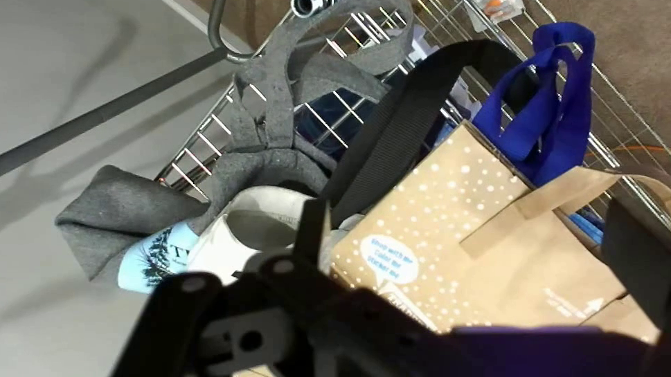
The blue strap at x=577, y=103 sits eighteen inches from the camera.
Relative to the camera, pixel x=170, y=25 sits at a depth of fifty-eight inches.
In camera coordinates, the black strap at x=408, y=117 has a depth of sixteen inches.
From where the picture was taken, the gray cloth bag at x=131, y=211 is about twenty-two inches away.
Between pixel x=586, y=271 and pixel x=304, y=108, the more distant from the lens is pixel x=304, y=108.
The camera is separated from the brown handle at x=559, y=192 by fourteen inches.
